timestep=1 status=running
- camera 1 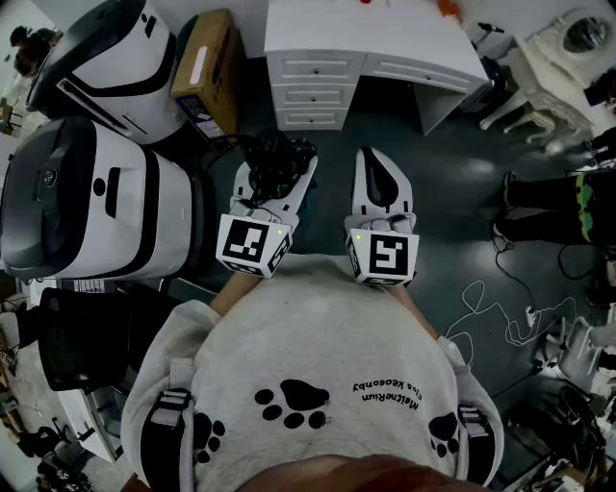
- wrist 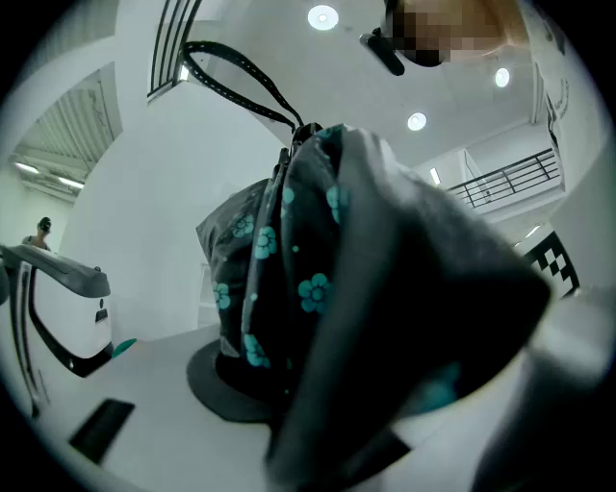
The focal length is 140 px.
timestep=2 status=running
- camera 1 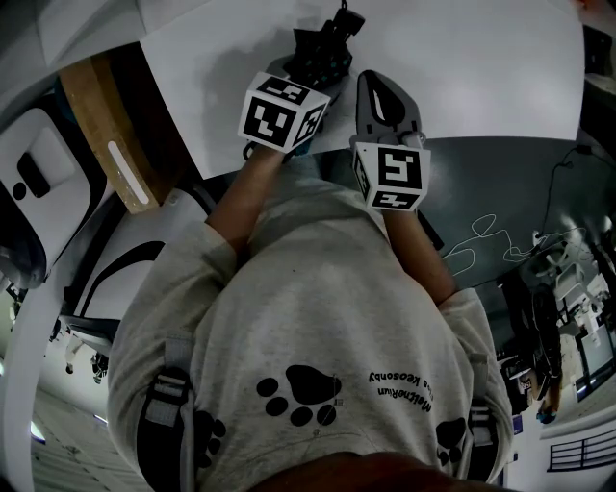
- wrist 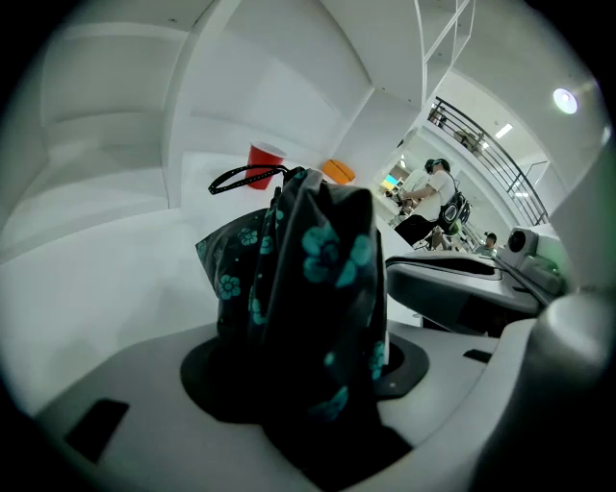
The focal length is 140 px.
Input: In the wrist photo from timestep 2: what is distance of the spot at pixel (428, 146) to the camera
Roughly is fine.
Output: 11 feet
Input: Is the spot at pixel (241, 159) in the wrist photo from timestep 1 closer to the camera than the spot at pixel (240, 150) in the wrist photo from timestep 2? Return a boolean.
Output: false
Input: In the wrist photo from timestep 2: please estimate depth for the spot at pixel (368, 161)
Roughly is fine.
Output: 2 feet
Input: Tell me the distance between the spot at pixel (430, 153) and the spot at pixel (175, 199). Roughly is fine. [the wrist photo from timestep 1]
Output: 18 feet
